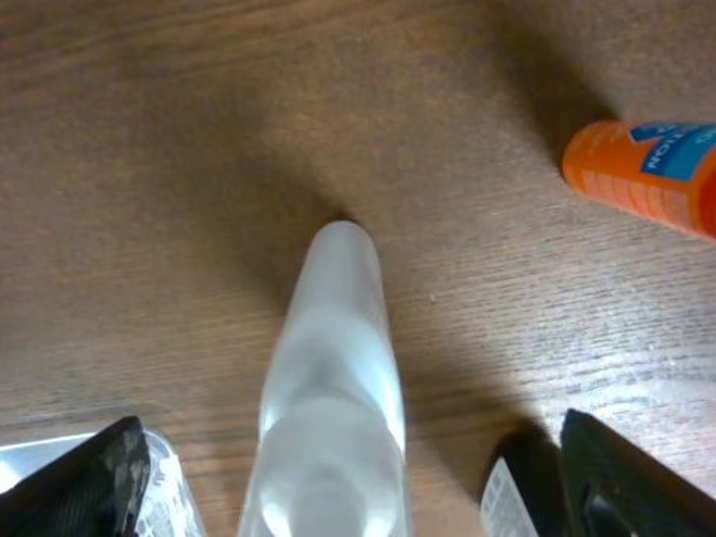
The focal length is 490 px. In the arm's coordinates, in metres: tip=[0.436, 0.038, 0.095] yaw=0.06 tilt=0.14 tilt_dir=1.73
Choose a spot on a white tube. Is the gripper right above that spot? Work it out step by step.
White tube: pixel (339, 403)
Where the gripper would land: (334, 444)
Gap right in the picture ≈ 0.000 m
Gap up in the picture ≈ 0.008 m
Picture right, in the arm's axes = (cos(yaw), sin(yaw)) = (cos(0.06), sin(0.06)) = (0.998, 0.060)
Picture up, in the arm's axes = (-sin(yaw), cos(yaw)) = (-0.060, 0.998)
Move = gap right × picture right + gap up × picture up = 0.000 × (0.998, 0.060) + 0.008 × (-0.060, 0.998) = (0.000, 0.008) m
New position = tip + move = (0.436, 0.038) + (0.000, 0.008) = (0.436, 0.046) m
Distance to move = √(0.000² + 0.008²) = 0.008 m
Lined up (within 0.02 m)? 0.008 < 0.02, so yes
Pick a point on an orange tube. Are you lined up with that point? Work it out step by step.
Orange tube: pixel (706, 170)
Where the gripper would land: (334, 444)
Gap right in the picture ≈ 0.082 m
Gap up in the picture ≈ 0.050 m
Picture right, in the arm's axes = (cos(yaw), sin(yaw)) = (cos(0.06), sin(0.06)) = (0.998, 0.060)
Picture up, in the arm's axes = (-sin(yaw), cos(yaw)) = (-0.060, 0.998)
Move = gap right × picture right + gap up × picture up = 0.082 × (0.998, 0.060) + 0.050 × (-0.060, 0.998) = (0.079, 0.055) m
New position = tip + move = (0.436, 0.038) + (0.079, 0.055) = (0.515, 0.093) m
Distance to move = √(0.079² + 0.055²) = 0.096 m
Lined up (within 0.02 m)? 0.096 ≥ 0.02, so no
